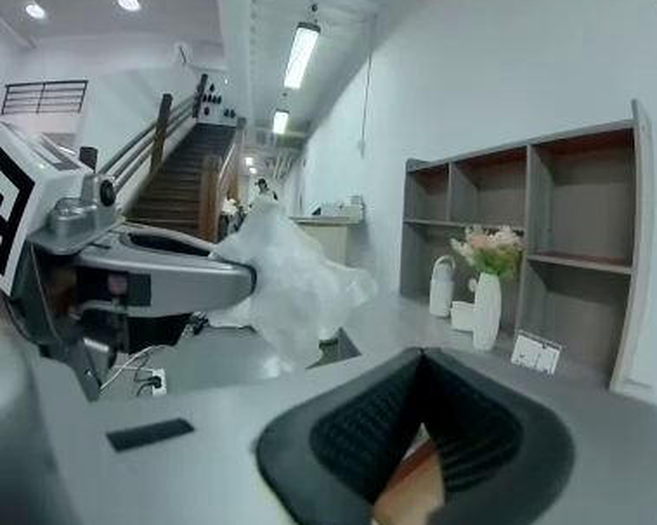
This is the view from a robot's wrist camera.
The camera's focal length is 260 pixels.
Compared with the spot at (243,40), is the spot at (401,276) closer to the camera? Yes or no? Answer: Yes.
What's the spatial distance between the spot at (345,139) and the spot at (278,44), in centimeters? No need to be exact. Spell it out. Answer: One hundred fifty-one centimetres.
Tell me the depth offset from the spot at (337,293) to the spot at (357,187). I need it in centimeters. No need to be exact. Spell it out. Answer: One hundred seventy-eight centimetres.
whether the spot at (234,184) is farther from the viewer than the spot at (278,44)
Yes or no? Answer: Yes.
Would you say the spot at (345,139) lies more than 500 centimetres from where the camera is? Yes or no? Answer: No.
How far apart, point to point, are the spot at (337,293) and the spot at (401,276), in centimeters? No need to be exact. Spell it out. Answer: Ninety-six centimetres.
From the spot at (357,187), how far is the spot at (234,184), in centimeters? No need to be exact. Spell it out. Answer: Three hundred twenty-two centimetres.
